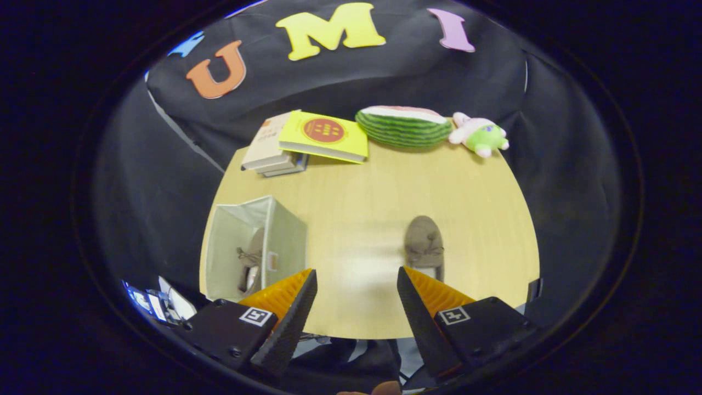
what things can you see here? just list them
table, books, bin, shoes, plush toys, foam letters, gripper
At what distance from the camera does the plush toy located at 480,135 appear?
Around 40.6 cm
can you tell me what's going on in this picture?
a gripper with two orange-tipped jaws is held over a wooden table with some everyday items on it, in front of a dark cloth with colorful letters.
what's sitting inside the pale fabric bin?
there's a brown shoe inside the bin.
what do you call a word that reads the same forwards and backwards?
a palindrome
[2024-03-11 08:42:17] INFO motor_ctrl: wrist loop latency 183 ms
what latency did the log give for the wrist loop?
the log gave a wrist loop latency of 183 ms.
